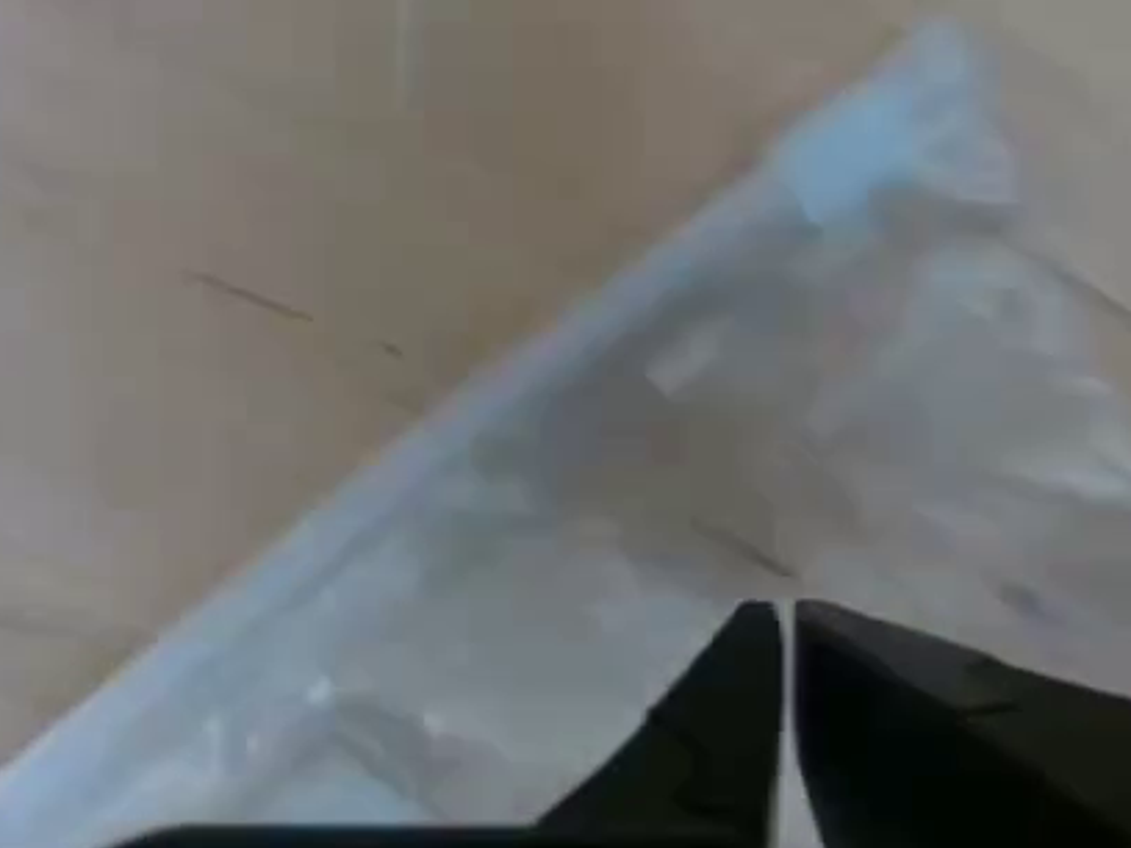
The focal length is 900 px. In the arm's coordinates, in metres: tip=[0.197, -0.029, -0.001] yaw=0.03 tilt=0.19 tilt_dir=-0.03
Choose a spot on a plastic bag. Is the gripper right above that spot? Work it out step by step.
Plastic bag: pixel (810, 419)
Where the gripper would land: (761, 599)
Offset right in the picture ≈ 0.006 m
Offset up in the picture ≈ 0.025 m
Picture right, in the arm's axes = (cos(yaw), sin(yaw)) = (cos(0.03), sin(0.03)) = (1.000, 0.030)
Picture up, in the arm's axes = (-sin(yaw), cos(yaw)) = (-0.030, 1.000)
Move = offset right · picture right + offset up · picture up = 0.006 · (1.000, 0.030) + 0.025 · (-0.030, 1.000) = (0.005, 0.025) m
New position = tip + move = (0.197, -0.029) + (0.005, 0.025) = (0.202, -0.004) m
Distance to move = √(0.005² + 0.025²) = 0.025 m
Lined up (within 0.02 m)? 0.025 ≥ 0.02, so no
